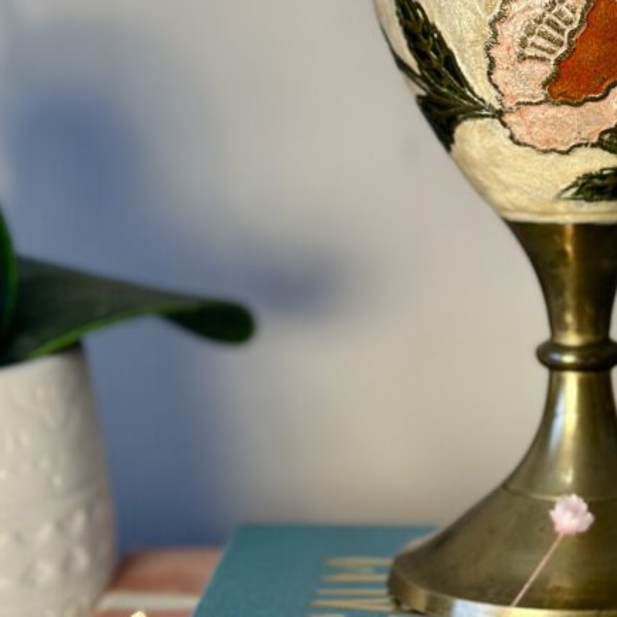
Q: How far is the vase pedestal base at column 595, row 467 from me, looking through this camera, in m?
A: 0.589 m
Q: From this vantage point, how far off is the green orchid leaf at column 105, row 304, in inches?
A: 24.5 in
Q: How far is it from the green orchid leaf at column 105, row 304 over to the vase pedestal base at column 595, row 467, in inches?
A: 4.6 in
